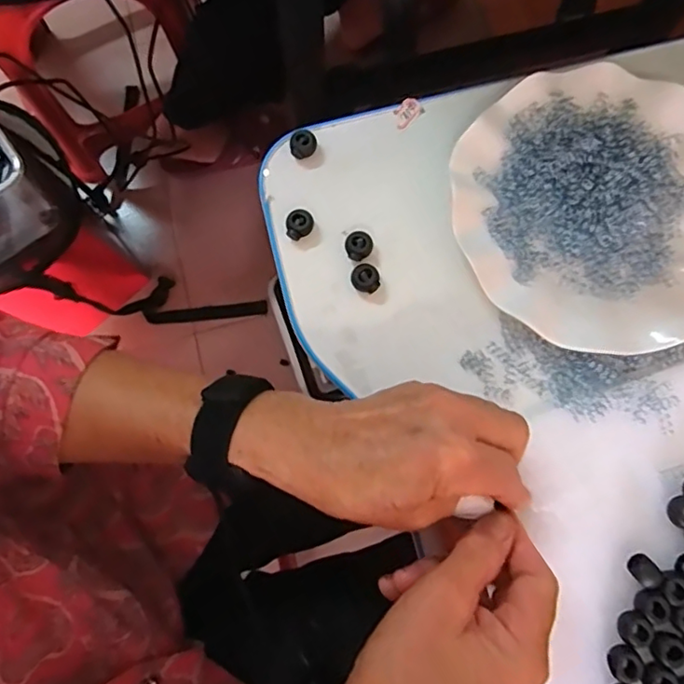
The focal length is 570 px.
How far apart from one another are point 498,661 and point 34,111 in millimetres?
986

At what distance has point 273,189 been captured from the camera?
0.376m

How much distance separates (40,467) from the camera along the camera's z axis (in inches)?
12.08

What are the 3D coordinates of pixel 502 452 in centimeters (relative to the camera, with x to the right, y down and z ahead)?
(8.1, 5.5, 29.3)

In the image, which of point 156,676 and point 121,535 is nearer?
point 156,676

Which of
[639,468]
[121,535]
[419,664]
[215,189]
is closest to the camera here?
[419,664]

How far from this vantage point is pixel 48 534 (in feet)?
1.249

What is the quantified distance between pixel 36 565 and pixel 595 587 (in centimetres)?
30.7

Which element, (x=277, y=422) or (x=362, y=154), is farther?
(x=362, y=154)

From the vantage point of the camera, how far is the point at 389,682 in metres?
0.264

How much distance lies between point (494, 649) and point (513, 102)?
0.313 m

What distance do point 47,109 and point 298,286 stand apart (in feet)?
2.523

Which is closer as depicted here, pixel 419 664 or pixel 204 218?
pixel 419 664

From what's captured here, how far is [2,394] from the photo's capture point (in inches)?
11.62

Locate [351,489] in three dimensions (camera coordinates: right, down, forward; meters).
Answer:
(0.004, 0.069, 0.274)

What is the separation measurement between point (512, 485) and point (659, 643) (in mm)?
130

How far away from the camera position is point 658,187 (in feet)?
1.187

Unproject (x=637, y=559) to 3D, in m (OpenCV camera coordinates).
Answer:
(0.165, 0.120, 0.328)

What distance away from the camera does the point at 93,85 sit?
3.742ft

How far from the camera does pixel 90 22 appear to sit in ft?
3.753

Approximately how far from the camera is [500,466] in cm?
28.8

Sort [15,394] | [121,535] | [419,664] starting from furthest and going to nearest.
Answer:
[121,535], [15,394], [419,664]

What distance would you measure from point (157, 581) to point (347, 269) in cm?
26.9
